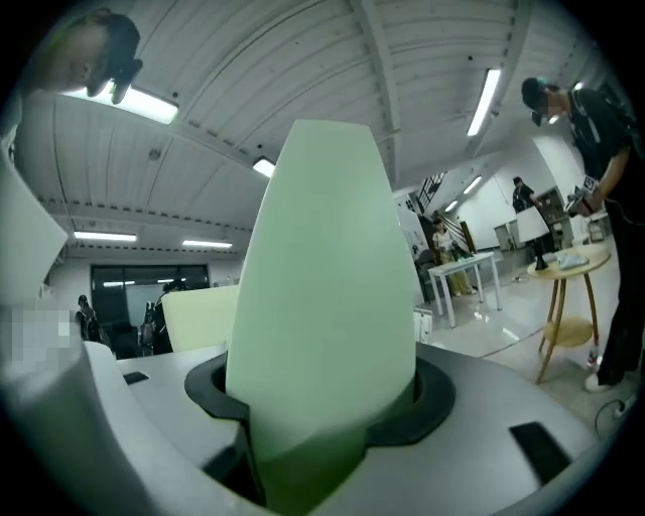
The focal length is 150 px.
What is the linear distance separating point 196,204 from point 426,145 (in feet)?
14.420

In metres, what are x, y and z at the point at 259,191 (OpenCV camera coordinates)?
(-1.096, -1.218, 2.551)

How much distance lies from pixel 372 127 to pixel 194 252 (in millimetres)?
5393

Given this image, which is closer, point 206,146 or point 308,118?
point 206,146

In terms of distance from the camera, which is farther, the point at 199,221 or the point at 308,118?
the point at 199,221

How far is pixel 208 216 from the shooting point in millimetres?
2667

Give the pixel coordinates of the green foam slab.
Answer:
[324,251]

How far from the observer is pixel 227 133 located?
128.9cm

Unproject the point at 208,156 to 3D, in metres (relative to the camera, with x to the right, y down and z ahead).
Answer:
(-1.422, -1.303, 1.475)

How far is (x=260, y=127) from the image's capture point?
137.8 centimetres

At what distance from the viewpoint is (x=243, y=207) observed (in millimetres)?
2826

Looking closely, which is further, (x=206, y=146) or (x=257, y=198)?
(x=257, y=198)

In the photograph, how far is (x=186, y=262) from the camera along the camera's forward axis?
374.5 cm

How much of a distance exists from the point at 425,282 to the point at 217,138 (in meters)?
4.059

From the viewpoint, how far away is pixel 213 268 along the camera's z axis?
4369 millimetres

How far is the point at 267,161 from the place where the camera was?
1.554 meters

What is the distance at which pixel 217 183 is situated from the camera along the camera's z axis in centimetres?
198.8

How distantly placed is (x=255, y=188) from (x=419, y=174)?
3519 millimetres
